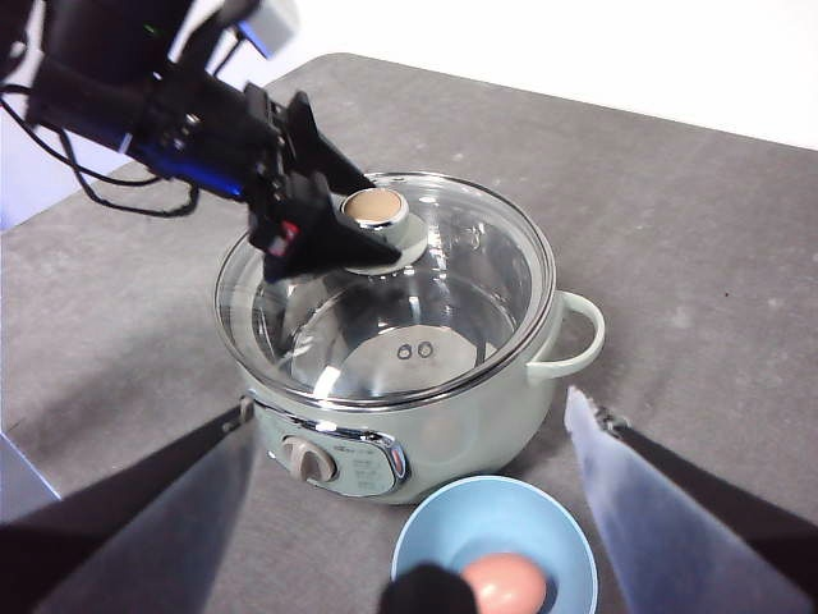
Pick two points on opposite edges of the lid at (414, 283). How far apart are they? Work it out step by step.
Actual span: about 22.7 cm
Edge pixels: (244, 367), (533, 225)
Apparent span = sqrt((533 - 244)^2 + (367 - 225)^2) = 322 px
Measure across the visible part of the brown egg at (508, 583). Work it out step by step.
Actual span: about 4.7 cm
Edge pixels: (469, 583), (546, 583)
Apparent span = 546 - 469 = 77 px
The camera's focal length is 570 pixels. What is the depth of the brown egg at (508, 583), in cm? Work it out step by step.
Distance from the camera = focal length * actual span / apparent span = 570 * 4.7 / 77 = 34.8 cm
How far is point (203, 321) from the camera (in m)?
0.60
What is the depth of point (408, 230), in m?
0.38
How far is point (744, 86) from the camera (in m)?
0.69
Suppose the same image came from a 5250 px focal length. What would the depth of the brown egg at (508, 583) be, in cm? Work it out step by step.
Distance from the camera = focal length * actual span / apparent span = 5250 * 4.7 / 77 = 320.5 cm
